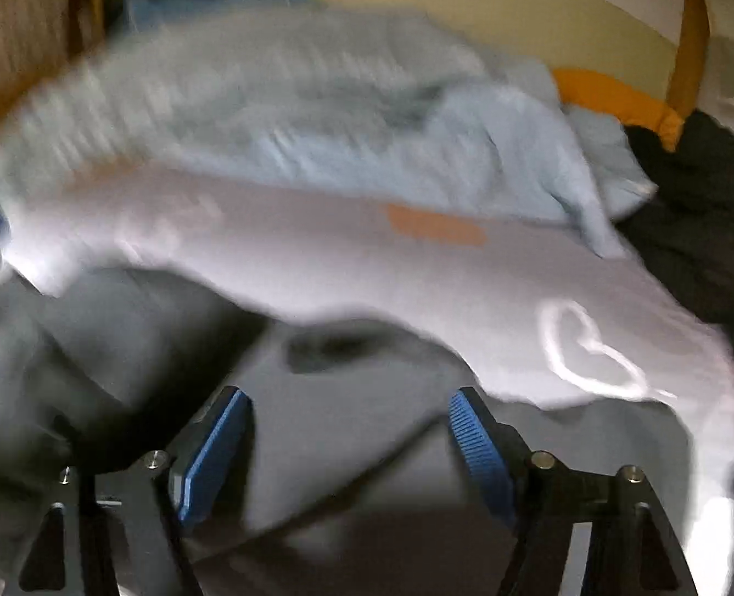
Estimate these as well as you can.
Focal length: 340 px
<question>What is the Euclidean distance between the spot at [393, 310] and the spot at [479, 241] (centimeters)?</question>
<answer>About 16.6 cm apart.</answer>
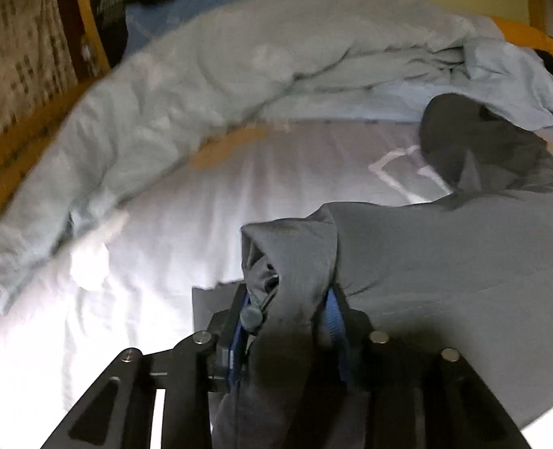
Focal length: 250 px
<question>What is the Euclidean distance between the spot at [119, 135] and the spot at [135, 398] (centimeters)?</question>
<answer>About 46.4 cm apart.</answer>
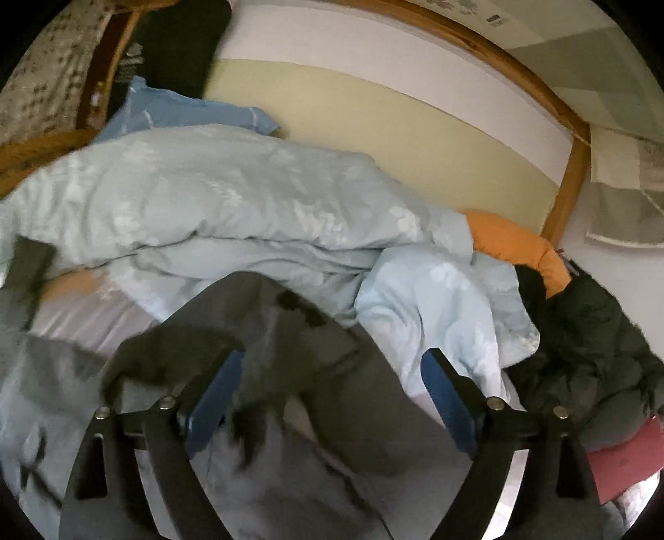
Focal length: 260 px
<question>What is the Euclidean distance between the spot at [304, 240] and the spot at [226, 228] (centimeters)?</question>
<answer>About 15.0 cm apart.</answer>
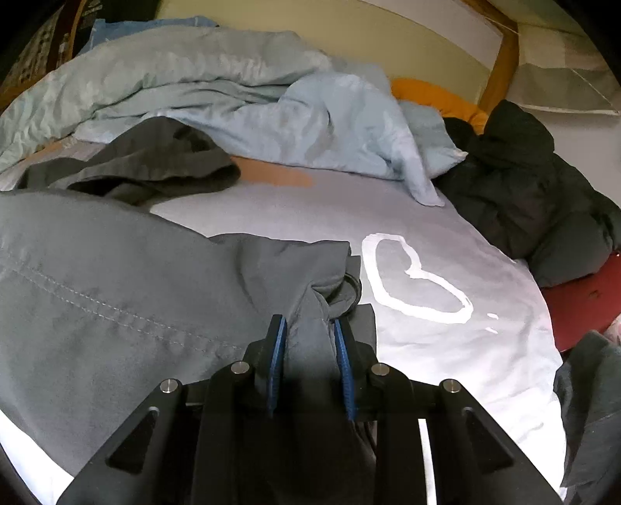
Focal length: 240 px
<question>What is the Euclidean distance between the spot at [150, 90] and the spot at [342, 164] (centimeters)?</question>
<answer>About 45.4 cm apart.</answer>
